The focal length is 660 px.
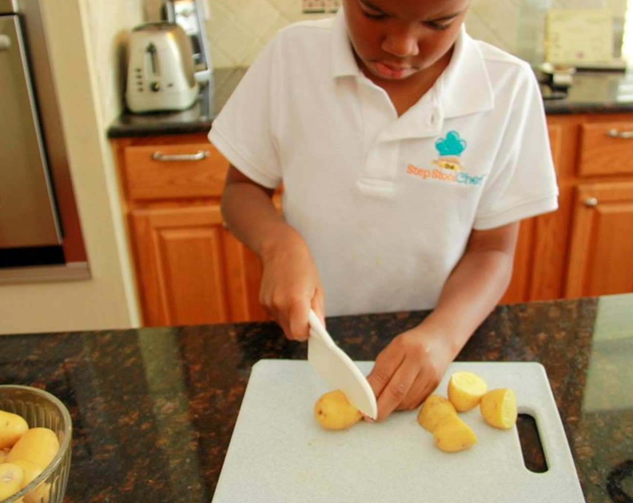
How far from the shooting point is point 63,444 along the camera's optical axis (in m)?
0.54

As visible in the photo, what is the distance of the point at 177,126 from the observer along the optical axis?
1631 millimetres

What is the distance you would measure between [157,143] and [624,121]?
46.9 inches

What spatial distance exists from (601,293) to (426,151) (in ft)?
4.06

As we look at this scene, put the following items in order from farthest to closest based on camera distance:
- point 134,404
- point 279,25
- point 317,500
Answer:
point 279,25 > point 134,404 > point 317,500

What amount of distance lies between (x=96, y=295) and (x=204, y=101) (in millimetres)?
616

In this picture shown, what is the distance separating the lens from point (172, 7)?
1.89 metres

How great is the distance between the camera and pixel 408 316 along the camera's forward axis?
87 centimetres

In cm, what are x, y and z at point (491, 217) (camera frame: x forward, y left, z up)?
(98, -26, 5)

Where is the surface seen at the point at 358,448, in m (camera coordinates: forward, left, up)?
(0.66, -0.04, -0.20)

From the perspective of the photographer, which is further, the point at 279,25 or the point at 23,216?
the point at 279,25

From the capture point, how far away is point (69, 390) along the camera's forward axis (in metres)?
0.75

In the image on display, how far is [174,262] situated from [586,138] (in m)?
1.14

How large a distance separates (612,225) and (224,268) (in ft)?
3.55

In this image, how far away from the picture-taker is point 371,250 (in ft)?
3.37

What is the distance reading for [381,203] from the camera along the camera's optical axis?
3.20 feet

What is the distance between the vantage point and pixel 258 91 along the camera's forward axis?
1.01 m

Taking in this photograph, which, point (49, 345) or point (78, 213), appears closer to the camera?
point (49, 345)

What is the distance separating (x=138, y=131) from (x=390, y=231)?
0.88 meters

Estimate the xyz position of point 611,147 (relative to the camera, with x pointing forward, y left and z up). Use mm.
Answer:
(1711, -765, 270)

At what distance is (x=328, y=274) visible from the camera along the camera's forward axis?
1.08 metres

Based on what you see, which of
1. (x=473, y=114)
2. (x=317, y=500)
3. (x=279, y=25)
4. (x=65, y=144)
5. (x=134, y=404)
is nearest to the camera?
(x=317, y=500)

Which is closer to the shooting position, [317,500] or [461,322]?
[317,500]
